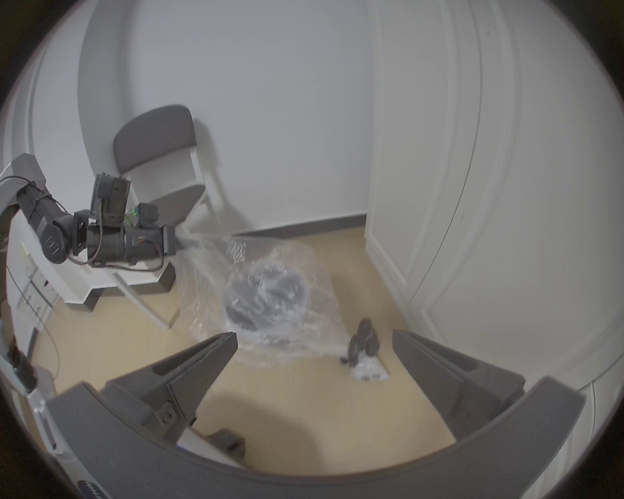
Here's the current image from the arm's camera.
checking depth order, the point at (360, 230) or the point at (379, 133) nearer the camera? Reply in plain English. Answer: The point at (379, 133), it seems.
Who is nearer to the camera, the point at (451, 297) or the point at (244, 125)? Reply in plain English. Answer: The point at (451, 297), by the look of it.
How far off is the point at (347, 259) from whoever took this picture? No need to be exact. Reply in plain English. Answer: The depth is 81 cm.
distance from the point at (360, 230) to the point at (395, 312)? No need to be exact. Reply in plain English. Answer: The distance is about 55 cm.
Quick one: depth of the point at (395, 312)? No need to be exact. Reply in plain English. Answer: Around 57 cm.
